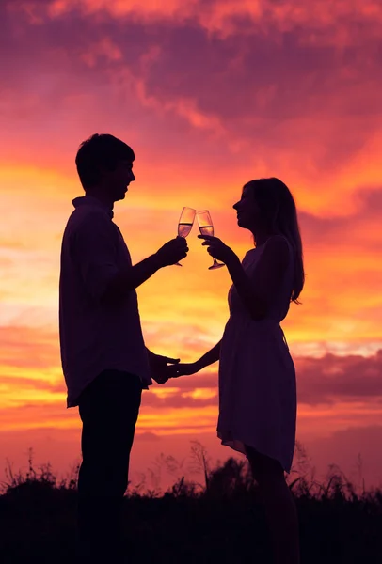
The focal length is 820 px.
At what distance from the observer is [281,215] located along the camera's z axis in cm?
626

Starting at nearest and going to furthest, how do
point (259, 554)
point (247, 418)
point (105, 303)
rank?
1. point (105, 303)
2. point (247, 418)
3. point (259, 554)

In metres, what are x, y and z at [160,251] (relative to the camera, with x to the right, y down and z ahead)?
(-0.19, -0.19, 4.98)

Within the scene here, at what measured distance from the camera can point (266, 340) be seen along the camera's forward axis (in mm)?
5926

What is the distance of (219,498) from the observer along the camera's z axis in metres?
8.64

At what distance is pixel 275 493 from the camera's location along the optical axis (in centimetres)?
562

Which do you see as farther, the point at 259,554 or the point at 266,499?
the point at 259,554

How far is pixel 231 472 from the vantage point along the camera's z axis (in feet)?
31.2

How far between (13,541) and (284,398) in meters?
3.11

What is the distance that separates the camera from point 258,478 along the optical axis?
5816mm

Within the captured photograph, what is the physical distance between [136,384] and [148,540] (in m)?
3.01

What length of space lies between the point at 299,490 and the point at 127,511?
73.7 inches

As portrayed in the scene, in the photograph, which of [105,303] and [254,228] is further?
[254,228]

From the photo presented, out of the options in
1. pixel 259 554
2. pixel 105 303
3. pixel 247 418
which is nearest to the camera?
pixel 105 303

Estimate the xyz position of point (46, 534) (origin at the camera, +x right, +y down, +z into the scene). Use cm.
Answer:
(-134, 234, 755)

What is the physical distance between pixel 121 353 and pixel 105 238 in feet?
2.36

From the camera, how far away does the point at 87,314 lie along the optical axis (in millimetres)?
5059

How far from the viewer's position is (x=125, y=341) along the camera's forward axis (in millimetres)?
4965

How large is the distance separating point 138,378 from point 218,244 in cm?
134

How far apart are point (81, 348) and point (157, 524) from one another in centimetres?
359

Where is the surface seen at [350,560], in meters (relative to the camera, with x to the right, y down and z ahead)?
(1.39, 2.44, 7.12)

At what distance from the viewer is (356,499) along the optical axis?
28.4ft

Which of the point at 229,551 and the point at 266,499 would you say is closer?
the point at 266,499
